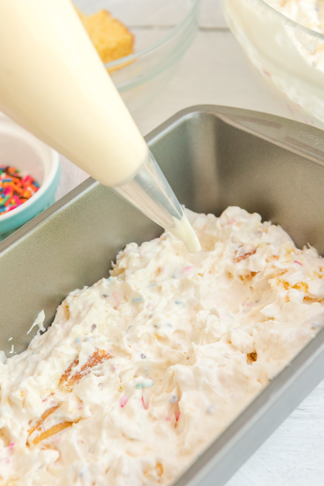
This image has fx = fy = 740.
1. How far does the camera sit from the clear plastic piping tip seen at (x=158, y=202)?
0.336 meters
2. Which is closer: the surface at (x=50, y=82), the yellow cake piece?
the surface at (x=50, y=82)
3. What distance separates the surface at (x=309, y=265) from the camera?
0.414 meters
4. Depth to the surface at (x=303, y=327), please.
0.368 meters
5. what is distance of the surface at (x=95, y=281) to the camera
0.441 meters
